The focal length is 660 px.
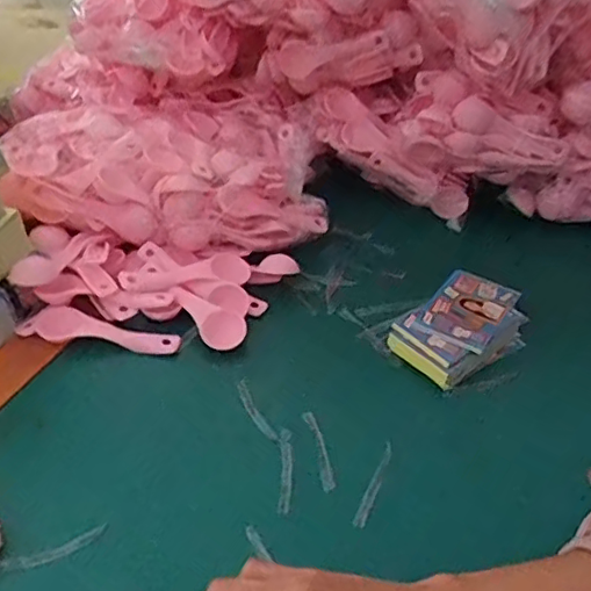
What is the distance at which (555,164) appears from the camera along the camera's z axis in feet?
1.990

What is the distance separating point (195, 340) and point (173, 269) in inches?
2.89

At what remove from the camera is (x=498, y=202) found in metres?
0.652

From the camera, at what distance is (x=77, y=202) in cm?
57.4

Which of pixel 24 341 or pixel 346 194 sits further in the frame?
pixel 346 194

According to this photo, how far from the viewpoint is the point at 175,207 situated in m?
0.583

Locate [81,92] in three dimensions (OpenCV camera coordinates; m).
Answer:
(-0.236, -0.225, 0.731)

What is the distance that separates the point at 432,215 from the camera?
687 mm

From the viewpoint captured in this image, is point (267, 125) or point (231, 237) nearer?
point (231, 237)

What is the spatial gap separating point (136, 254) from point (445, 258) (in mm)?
324

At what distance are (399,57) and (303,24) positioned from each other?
10.1 cm

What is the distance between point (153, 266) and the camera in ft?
1.872

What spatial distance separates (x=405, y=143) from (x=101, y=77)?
33.3 centimetres

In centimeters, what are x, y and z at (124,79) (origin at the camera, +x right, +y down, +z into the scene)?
(-18.1, -22.9, 70.2)

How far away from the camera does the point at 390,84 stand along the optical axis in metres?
0.689

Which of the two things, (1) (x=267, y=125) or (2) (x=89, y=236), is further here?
(1) (x=267, y=125)

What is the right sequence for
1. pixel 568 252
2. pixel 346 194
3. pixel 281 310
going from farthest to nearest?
pixel 346 194
pixel 568 252
pixel 281 310

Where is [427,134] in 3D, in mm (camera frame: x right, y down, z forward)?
(123, -151, 614)

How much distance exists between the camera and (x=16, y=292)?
0.534 meters

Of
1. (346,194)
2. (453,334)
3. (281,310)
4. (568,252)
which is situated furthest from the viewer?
(346,194)

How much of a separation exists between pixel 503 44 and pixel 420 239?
0.225 m

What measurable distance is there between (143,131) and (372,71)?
23.6 cm

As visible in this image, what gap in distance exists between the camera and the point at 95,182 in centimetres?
56.8
